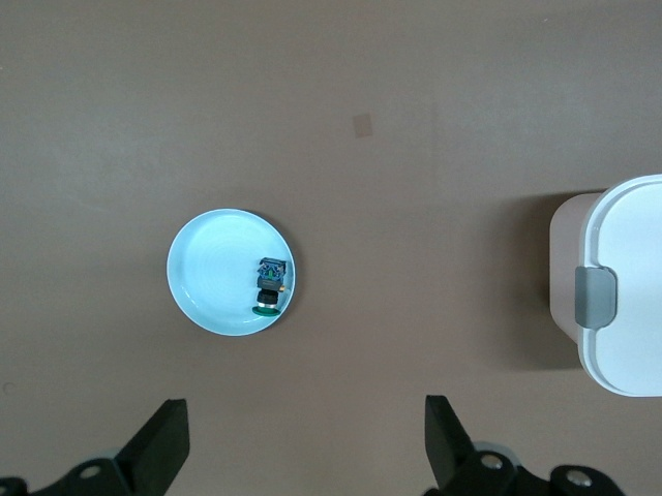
displacement to the blue plate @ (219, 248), fingertip origin, gripper axes
In centimetres, please. Left: 15.5 centimeters / up: 3.2 centimeters / forward: 41.5 centimeters.
